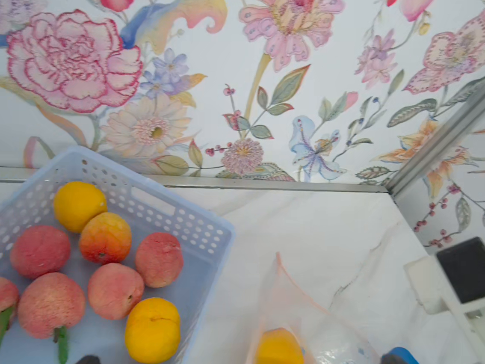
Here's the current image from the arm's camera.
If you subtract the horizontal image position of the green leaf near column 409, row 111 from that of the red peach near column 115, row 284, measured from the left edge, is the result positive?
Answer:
no
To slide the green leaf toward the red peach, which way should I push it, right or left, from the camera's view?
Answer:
left
